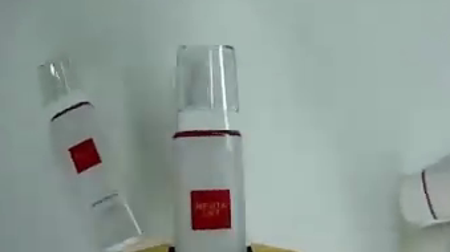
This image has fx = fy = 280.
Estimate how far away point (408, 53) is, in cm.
24.2
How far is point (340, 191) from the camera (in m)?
0.176
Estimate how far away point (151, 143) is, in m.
0.170
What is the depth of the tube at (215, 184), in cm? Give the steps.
Physical size ~ 2.6 cm
Endpoints: (175, 186), (243, 184)
Apparent size = sqrt((243 - 175)**2 + (186 - 184)**2) = 68 px
Depth = focal length * physical size / apparent size = 280 * 2.6 / 68 = 10.7 cm
